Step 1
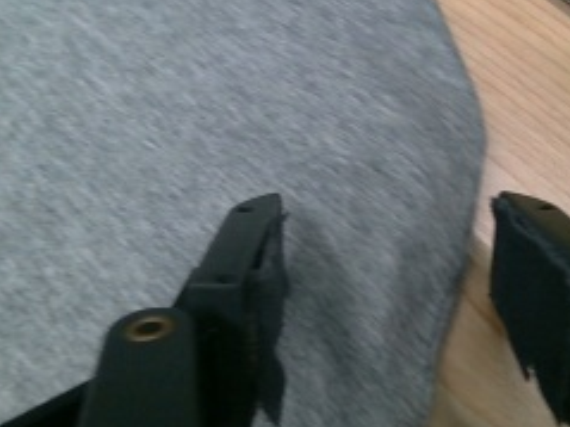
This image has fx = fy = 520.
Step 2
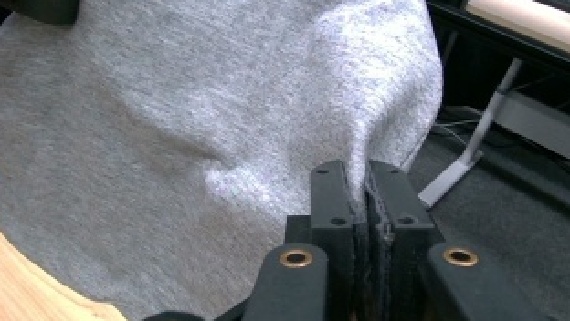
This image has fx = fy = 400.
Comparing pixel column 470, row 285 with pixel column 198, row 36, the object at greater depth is pixel column 198, row 36.
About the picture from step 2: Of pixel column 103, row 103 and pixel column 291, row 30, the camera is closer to pixel column 291, row 30.
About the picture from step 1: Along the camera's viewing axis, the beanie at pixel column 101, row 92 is 11.9 cm out.
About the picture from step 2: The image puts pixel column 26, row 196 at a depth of 22.0 cm.
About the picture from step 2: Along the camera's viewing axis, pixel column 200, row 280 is 17.5 cm out.
